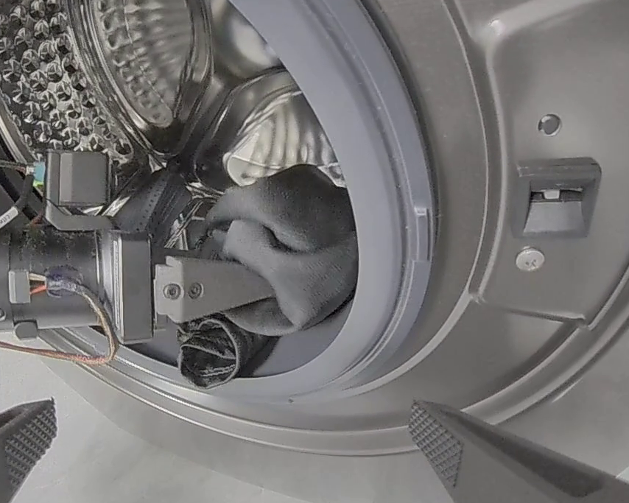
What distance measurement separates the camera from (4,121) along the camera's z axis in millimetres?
238

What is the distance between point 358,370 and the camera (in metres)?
0.179

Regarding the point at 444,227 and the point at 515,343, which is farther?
the point at 515,343

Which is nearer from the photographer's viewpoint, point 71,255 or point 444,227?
point 444,227

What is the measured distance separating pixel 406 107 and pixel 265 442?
0.287 meters

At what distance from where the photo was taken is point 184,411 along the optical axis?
0.309 m

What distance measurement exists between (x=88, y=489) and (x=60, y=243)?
563mm

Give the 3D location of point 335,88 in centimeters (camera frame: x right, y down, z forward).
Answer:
(0.6, -3.8, 8.7)

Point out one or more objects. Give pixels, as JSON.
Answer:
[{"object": "dark grey garment", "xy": [290, 238]}]

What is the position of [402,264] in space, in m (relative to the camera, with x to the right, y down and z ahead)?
(0.028, 0.004, 0.124)

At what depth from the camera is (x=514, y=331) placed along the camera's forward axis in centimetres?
13.4

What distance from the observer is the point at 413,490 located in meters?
0.293

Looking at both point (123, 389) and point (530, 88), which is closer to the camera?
point (530, 88)

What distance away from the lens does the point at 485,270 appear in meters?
0.119

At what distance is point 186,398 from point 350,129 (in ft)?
0.908

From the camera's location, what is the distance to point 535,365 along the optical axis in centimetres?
14.3

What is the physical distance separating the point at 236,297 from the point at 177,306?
0.029 meters

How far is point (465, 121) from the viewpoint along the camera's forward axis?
0.291 feet
